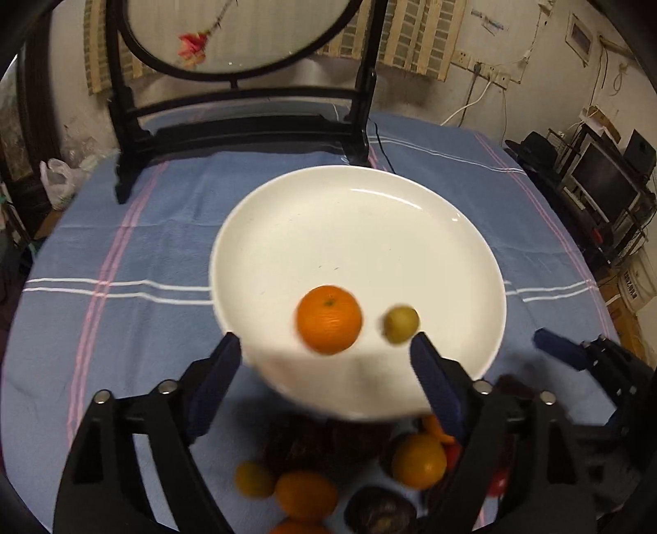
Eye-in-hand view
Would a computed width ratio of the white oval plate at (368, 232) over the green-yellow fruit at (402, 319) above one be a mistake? No.
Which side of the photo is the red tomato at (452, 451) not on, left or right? Left.
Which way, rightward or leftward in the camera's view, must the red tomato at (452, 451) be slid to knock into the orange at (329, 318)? Leftward.
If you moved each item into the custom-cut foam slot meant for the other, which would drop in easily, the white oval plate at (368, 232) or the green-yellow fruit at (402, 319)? The green-yellow fruit.
